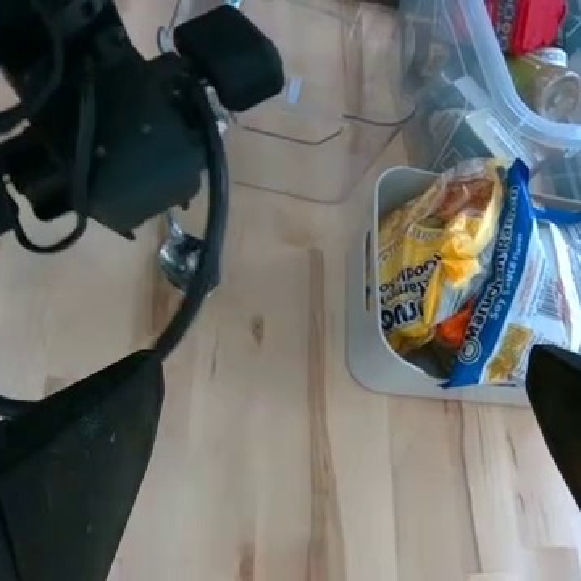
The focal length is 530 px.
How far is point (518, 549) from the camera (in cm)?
34.3
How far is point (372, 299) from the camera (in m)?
0.323
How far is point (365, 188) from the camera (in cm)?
43.8
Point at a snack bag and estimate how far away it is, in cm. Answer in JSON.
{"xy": [438, 231], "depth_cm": 30.9}
